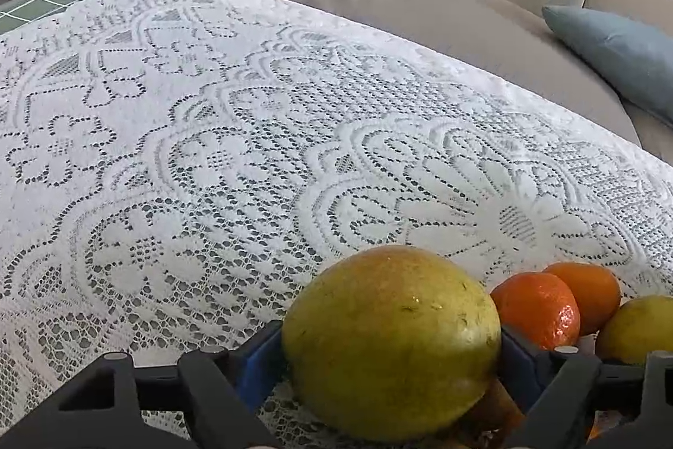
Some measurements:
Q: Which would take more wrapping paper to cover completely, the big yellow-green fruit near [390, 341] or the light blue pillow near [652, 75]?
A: The light blue pillow
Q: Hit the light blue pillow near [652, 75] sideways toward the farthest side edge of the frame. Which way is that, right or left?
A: Left
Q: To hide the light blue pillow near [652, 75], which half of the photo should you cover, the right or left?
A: Right
